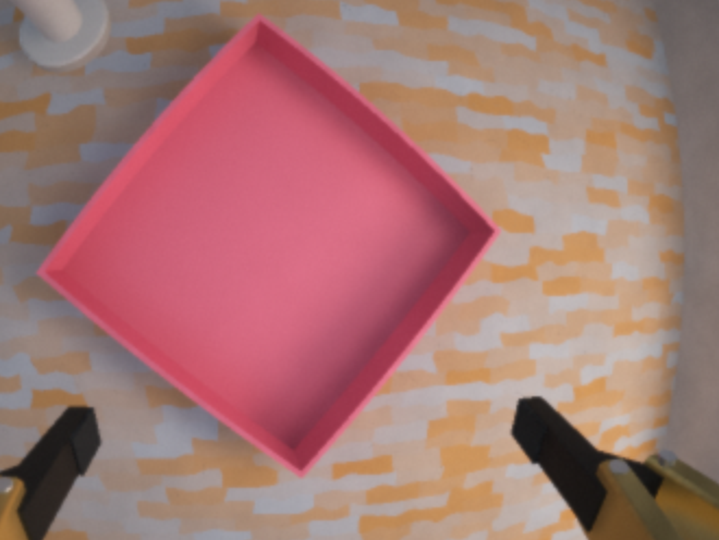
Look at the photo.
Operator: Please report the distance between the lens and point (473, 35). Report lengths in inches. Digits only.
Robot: 19.0
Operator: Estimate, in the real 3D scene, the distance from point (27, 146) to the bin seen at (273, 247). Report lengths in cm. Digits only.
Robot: 25.4
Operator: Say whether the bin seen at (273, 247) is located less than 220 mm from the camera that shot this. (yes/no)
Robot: no
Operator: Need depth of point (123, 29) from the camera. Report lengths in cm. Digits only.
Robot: 38.1
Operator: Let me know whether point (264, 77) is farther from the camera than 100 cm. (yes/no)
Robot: no
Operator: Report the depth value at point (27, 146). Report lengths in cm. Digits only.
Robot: 36.1
